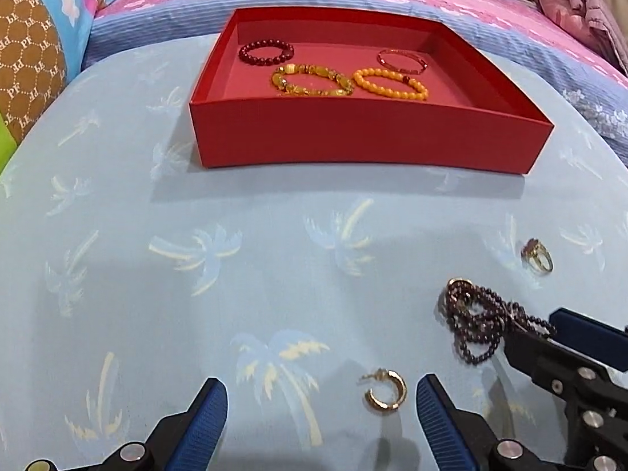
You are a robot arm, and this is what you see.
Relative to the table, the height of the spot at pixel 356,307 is 0 cm.
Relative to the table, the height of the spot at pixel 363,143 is 2 cm.
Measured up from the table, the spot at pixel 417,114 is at 4 cm.
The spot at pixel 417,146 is 2 cm above the table.
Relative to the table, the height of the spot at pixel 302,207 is 0 cm.
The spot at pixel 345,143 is 2 cm above the table.
